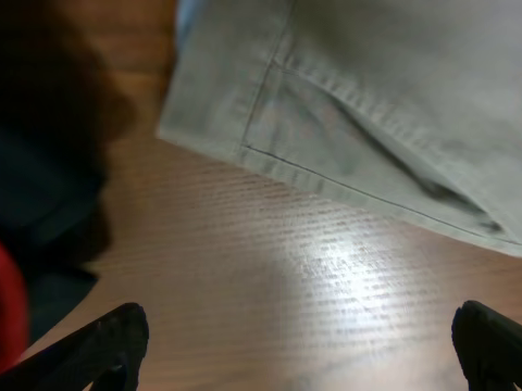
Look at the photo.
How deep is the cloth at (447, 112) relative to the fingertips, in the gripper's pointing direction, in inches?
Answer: 4.0 in
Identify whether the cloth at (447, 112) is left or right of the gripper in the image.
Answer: Right
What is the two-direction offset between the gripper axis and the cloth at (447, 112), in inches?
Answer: 2.8 in right and 1.3 in up
